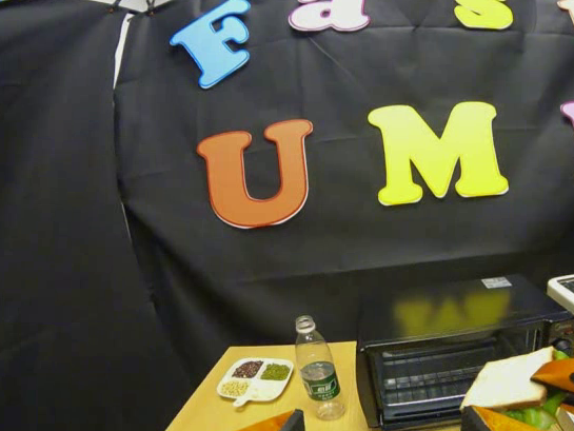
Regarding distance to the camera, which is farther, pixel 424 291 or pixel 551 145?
pixel 551 145

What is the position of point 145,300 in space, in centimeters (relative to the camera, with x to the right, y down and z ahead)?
(-41.9, 24.7, 88.0)

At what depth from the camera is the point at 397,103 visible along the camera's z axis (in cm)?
79.3

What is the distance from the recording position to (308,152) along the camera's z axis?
0.841m

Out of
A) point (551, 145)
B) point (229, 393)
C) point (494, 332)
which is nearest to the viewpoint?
point (494, 332)

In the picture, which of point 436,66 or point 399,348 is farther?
point 436,66

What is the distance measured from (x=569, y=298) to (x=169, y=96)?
113.3cm

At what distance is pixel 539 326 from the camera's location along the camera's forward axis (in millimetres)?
325

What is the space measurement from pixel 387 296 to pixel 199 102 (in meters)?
0.764

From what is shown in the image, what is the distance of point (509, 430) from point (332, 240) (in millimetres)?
748

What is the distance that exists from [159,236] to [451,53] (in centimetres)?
97.3

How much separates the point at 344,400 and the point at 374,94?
2.624ft

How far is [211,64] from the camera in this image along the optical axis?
88.3 cm

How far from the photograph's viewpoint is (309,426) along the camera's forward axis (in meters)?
0.457

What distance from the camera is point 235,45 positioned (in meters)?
0.870

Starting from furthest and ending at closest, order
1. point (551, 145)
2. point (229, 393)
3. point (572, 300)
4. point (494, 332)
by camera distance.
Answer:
point (551, 145) > point (229, 393) > point (572, 300) > point (494, 332)

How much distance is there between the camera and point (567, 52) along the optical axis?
2.068 feet

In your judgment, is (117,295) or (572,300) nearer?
(572,300)

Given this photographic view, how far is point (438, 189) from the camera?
30.48 inches

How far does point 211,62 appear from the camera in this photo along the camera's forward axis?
884 millimetres

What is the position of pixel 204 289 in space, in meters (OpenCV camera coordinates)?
(-0.238, 0.220, 0.906)

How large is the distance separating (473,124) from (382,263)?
0.481 meters

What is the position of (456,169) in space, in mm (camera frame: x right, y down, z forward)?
(417, -148, 768)
